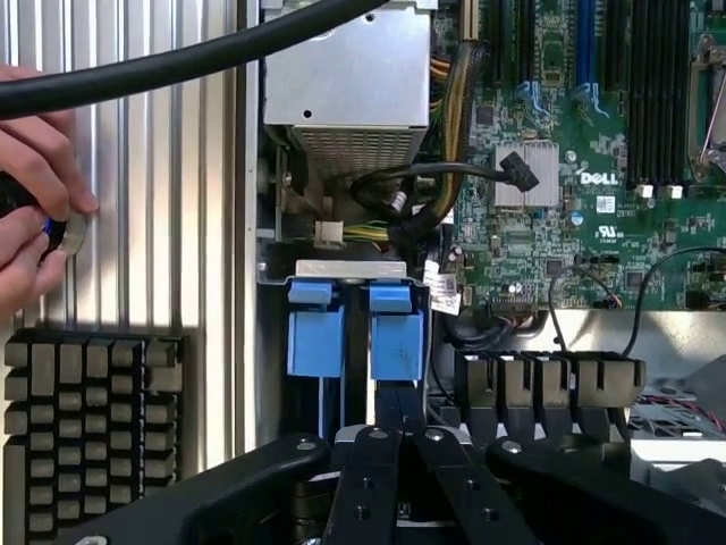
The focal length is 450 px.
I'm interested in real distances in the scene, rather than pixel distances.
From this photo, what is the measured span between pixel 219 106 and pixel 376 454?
1.013 ft

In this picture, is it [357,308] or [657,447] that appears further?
[657,447]

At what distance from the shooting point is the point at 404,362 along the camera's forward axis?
0.592ft

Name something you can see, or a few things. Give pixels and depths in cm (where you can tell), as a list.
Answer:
- disk (396, 342): 18.0 cm
- dark gridded block (91, 419): 30.7 cm
- thick black cable (170, 69)

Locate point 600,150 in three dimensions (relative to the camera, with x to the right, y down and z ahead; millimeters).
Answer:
(170, -91, 316)

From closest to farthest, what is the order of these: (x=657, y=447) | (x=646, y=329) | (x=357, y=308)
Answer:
(x=357, y=308), (x=657, y=447), (x=646, y=329)

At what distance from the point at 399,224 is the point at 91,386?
0.243 meters

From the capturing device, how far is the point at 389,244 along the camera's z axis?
26.7 centimetres

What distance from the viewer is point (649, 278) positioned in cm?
31.2

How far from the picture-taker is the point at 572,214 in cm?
31.5

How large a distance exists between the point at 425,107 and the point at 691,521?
0.144m

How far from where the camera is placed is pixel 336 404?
21.6 centimetres

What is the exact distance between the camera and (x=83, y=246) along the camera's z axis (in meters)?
0.340

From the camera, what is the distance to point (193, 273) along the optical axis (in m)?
0.340

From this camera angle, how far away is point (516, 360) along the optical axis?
0.810 ft

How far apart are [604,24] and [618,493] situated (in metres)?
0.336

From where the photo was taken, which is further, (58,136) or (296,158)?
(58,136)

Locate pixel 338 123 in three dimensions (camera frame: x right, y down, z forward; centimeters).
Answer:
(-0.9, -5.8, 16.8)
